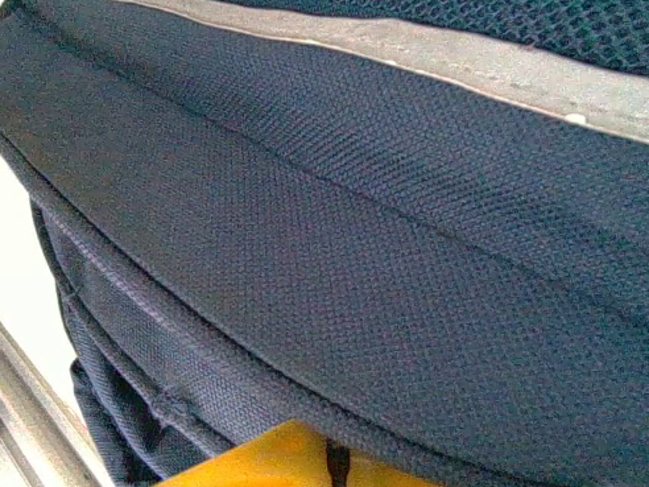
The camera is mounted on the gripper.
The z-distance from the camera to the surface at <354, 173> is eight centimetres.
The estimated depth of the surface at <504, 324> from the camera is seven centimetres.
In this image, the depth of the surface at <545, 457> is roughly six centimetres.
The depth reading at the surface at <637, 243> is seven centimetres.
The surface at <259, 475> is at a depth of seven centimetres.
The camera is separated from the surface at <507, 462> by six centimetres.
